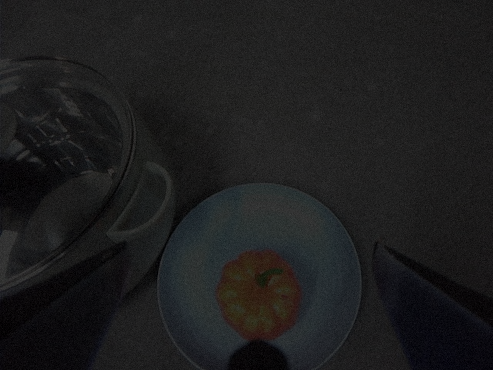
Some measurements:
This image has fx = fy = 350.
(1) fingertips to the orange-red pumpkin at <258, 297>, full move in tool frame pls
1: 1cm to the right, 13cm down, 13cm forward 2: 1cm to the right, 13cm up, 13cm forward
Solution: 1
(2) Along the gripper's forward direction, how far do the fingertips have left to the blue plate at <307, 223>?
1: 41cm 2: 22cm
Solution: 2
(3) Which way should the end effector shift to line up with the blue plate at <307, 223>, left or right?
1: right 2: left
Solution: 1
